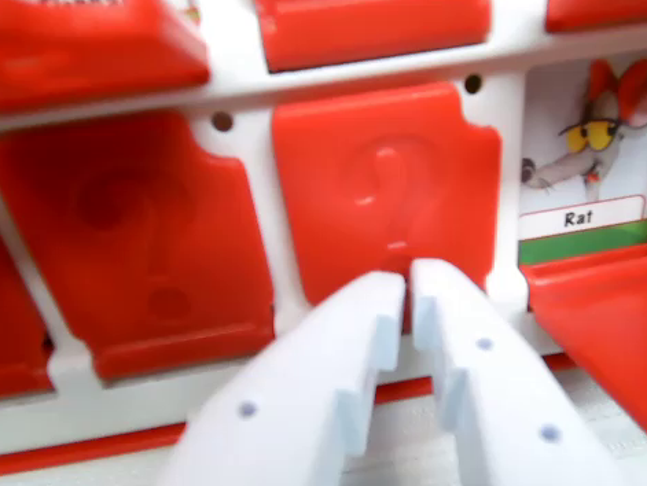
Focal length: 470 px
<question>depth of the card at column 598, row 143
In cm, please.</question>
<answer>~7 centimeters</answer>
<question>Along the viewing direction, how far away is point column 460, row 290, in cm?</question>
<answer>~6 centimeters</answer>
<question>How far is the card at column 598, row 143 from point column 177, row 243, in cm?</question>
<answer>~6 centimeters</answer>
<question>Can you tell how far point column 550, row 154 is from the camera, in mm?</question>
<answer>~71 millimeters</answer>
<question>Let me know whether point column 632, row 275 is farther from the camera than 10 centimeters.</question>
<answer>no</answer>
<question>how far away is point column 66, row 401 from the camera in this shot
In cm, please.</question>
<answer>~7 centimeters</answer>
